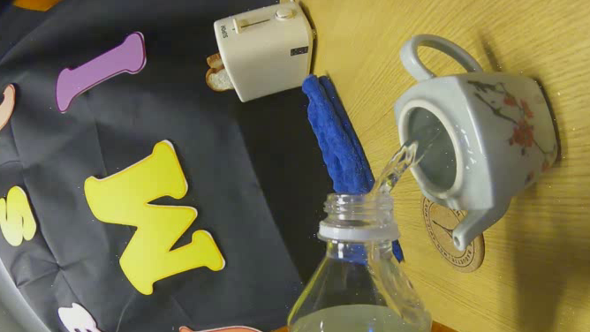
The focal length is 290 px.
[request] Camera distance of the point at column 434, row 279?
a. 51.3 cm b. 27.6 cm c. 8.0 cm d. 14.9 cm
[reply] b
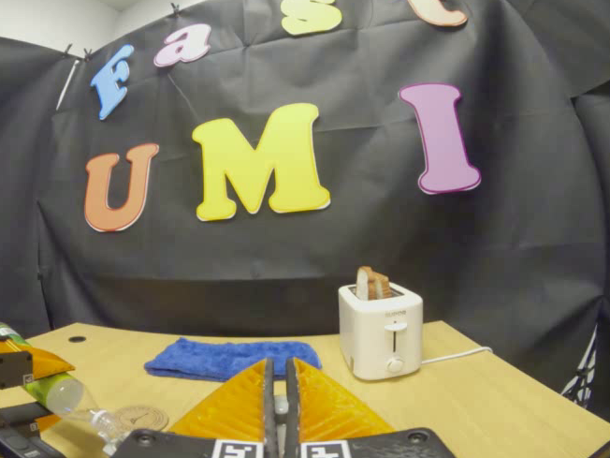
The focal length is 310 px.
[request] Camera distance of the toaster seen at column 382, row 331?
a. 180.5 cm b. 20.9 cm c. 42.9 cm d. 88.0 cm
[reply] c
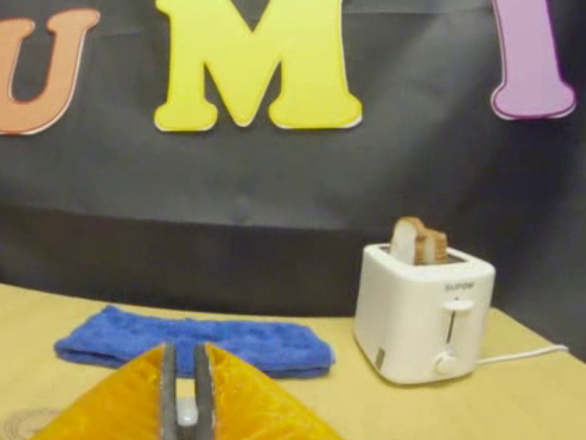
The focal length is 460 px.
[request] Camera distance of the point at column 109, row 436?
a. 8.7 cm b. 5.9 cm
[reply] a
